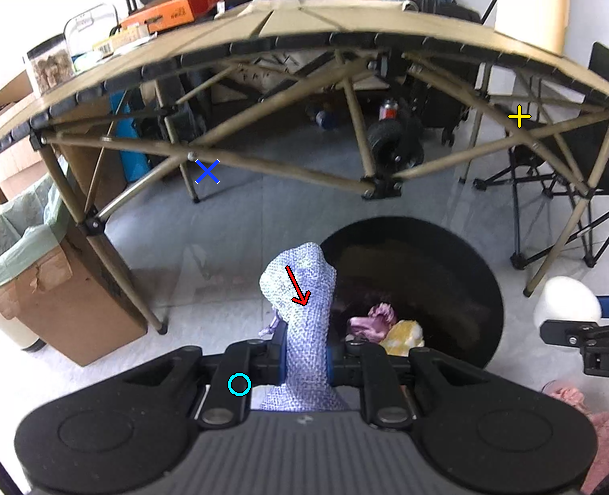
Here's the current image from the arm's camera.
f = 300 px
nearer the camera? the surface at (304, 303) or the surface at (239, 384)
surface at (239, 384)
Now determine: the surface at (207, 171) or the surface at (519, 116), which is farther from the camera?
surface at (207, 171)
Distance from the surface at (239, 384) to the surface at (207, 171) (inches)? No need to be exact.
39
